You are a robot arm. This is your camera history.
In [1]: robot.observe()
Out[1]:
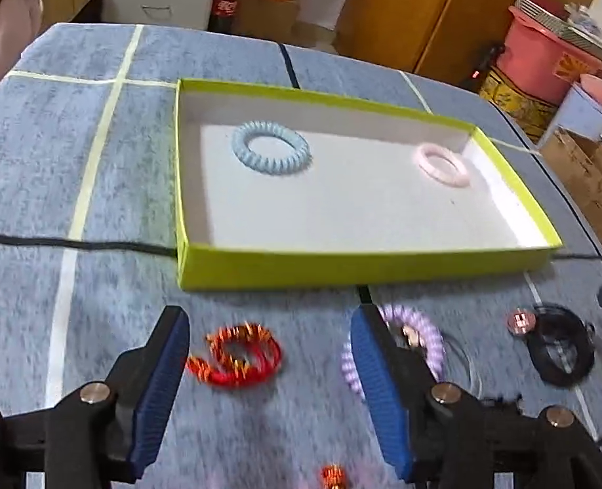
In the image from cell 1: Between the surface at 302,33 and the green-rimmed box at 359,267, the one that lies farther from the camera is the surface at 302,33.
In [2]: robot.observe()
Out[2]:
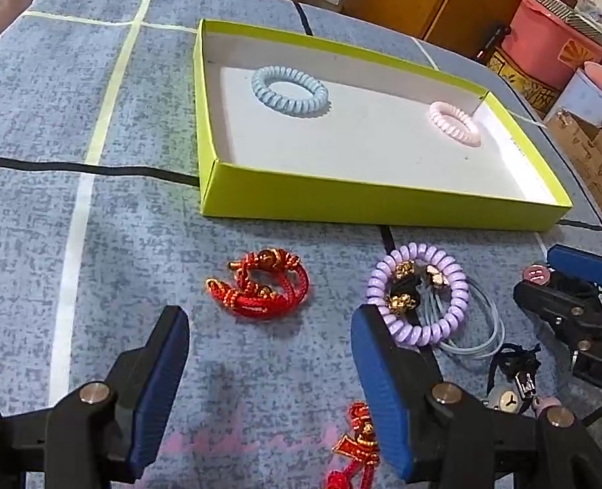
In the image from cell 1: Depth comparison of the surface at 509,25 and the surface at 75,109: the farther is the surface at 509,25.
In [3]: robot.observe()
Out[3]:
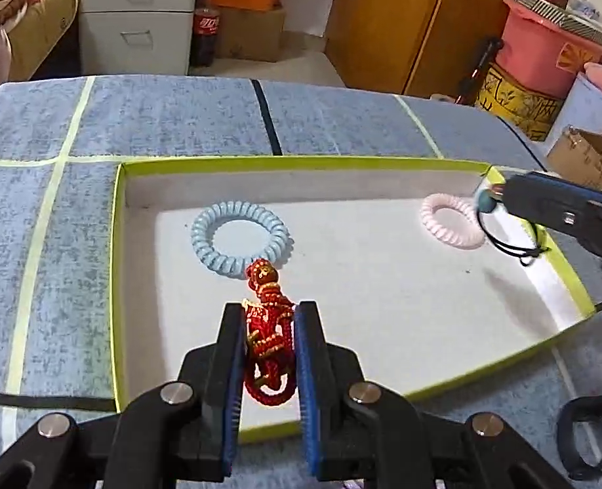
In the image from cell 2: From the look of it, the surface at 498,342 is 20.0 cm from the camera.
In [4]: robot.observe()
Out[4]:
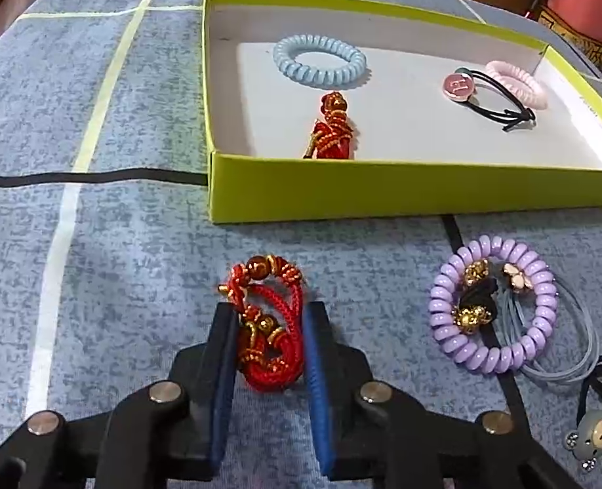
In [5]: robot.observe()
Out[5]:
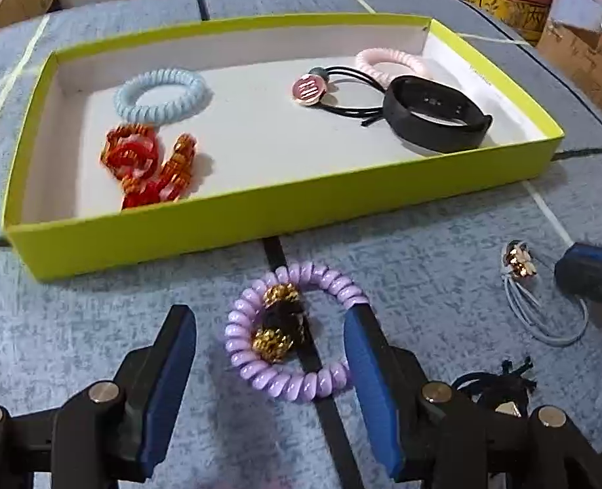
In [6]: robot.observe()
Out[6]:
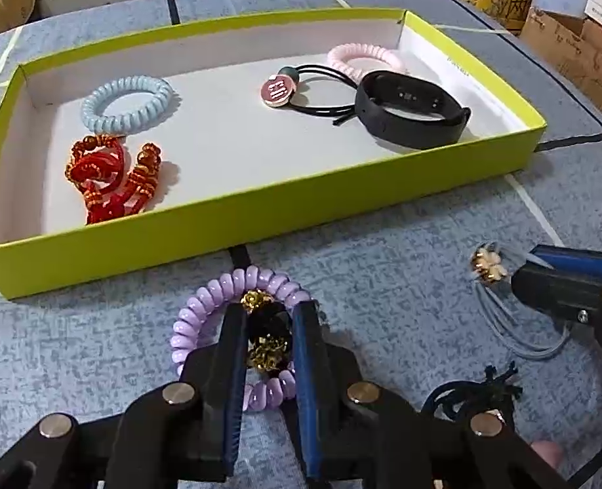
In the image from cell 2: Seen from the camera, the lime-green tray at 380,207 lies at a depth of 20.1 cm.
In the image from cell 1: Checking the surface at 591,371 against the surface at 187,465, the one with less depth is the surface at 187,465.
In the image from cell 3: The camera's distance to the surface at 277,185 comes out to 24.8 cm.
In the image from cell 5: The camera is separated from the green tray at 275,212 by 15.2 cm.
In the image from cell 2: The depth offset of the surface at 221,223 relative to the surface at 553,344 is -3.5 cm.
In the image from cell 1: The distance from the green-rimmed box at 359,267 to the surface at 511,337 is 12.7 cm.
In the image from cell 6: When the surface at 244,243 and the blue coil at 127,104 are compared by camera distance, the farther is the blue coil at 127,104.
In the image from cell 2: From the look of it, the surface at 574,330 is 17.6 cm from the camera.
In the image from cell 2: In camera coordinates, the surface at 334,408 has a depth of 15.2 cm.
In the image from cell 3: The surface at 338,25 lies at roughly 152.0 cm from the camera.
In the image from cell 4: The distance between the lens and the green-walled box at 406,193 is 14.6 cm.
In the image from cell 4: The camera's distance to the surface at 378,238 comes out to 15.5 cm.
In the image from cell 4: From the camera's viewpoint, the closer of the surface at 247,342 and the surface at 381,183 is the surface at 247,342.
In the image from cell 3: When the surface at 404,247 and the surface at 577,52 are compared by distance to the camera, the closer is the surface at 404,247.
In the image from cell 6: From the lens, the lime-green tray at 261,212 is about 14.6 cm away.
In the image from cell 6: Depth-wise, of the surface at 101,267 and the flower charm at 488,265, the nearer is the surface at 101,267.
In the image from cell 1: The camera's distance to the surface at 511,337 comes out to 23.7 cm.
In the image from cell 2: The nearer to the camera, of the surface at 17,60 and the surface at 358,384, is the surface at 358,384.
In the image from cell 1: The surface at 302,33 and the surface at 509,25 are 103.0 cm apart.
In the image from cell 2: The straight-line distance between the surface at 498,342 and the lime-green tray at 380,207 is 10.1 cm.
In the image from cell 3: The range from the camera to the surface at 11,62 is 64.0 cm.
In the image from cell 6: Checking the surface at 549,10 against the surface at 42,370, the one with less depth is the surface at 42,370.
